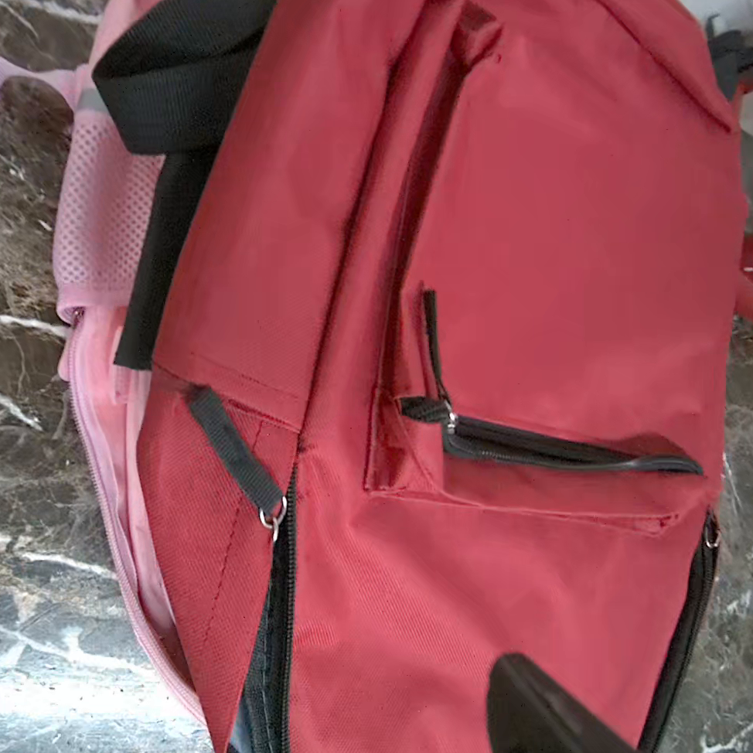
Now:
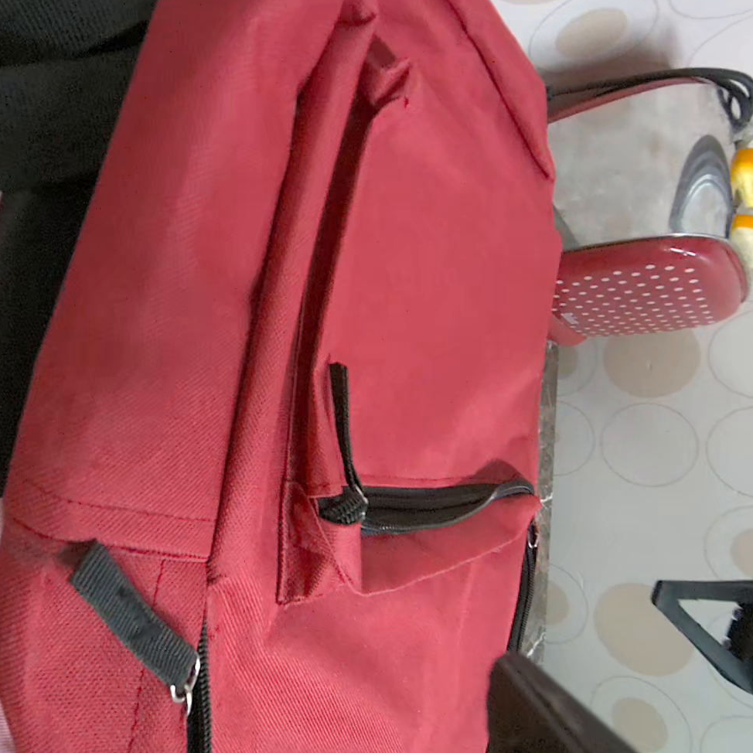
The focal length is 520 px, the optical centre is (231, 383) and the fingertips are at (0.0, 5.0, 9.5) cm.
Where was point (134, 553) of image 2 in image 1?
[240, 409]
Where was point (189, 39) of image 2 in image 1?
[287, 28]
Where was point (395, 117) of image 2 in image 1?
[493, 74]
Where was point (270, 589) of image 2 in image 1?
[357, 476]
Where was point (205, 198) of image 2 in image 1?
[297, 143]
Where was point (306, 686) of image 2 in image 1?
[395, 582]
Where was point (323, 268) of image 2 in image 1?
[415, 207]
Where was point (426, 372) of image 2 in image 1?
[543, 319]
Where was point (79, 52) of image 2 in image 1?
[222, 52]
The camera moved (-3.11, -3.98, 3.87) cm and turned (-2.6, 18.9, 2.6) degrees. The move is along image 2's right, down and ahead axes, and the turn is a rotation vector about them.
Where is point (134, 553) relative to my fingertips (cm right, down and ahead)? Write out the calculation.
Match in image 1: (240, 409)
Lens distortion: small
Without the rotation = (240, 409) rotated by (2.6, -18.9, -2.6) degrees = (64, 389)
Shift in y = 389 - 553 = -164 px
Pixels from centre = 389 - 383 = 6 px
Depth = (focal length × move down - pixels from centre × move ahead) / shift = (520 × (-3.98) - 6 × 3.87) / (-164) = (-2069.6 - 23.22) / (-164) = -2092.82 / (-164) = 12.8 cm
Right of the camera ≈ -2.4 cm
Down from the camera ≈ 3.9 cm
Offset = (right, down, depth) - fingertips = (-2.4, 3.9, 12.8) - (0.0, 5.0, 9.5) = (-2.4, -1.1, 3.3) cm
Is that point where the fingertips would close? no
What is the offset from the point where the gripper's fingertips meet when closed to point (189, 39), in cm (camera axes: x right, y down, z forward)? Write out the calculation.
Match in image 1: (287, 28)
Lens distortion: small
Without the rotation = (287, 28) rotated by (2.6, -18.9, -2.6) degrees = (94, -16)
Shift in x = 94 - 189 = -95 px
Pixels from centre = 94 - 231 = -137 px
Depth = (focal length × move right - pixels from centre × move ahead) / shift = (520 × (-3.11) - (-137) × 3.87) / (-95) = (-1617.2 - (-530.19)) / (-95) = -1087.01 / (-95) = 11.4 cm
Right of the camera ≈ -0.9 cm
Down from the camera ≈ -7.1 cm
Offset = (right, down, depth) - fingertips = (-0.9, -7.1, 11.4) - (0.0, 5.0, 9.5) = (-0.9, -12.1, 1.9) cm
Is that point where the fingertips would close? no
